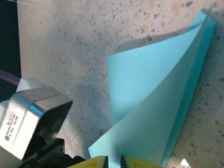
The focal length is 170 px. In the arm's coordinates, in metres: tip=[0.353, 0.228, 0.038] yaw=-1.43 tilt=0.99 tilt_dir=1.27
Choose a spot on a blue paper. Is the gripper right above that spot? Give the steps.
Blue paper: pixel (153, 97)
Going straight down, the gripper lands at: (151, 150)
Offset right in the picture ~ 0.015 m
Offset up in the picture ~ 0.038 m
Picture right, in the arm's axes = (cos(yaw), sin(yaw)) = (cos(-1.43), sin(-1.43)) = (0.140, -0.990)
Picture up, in the arm's axes = (-sin(yaw), cos(yaw)) = (0.990, 0.140)
Move = offset right * picture right + offset up * picture up = 0.015 * (0.140, -0.990) + 0.038 * (0.990, 0.140) = (0.040, -0.010) m
New position = tip + move = (0.353, 0.228) + (0.040, -0.010) = (0.393, 0.218) m
Distance to move = sqrt(0.040**2 + (-0.010)**2) = 0.041 m
Lined up (within 0.02 m)? 0.041 >= 0.02, so no
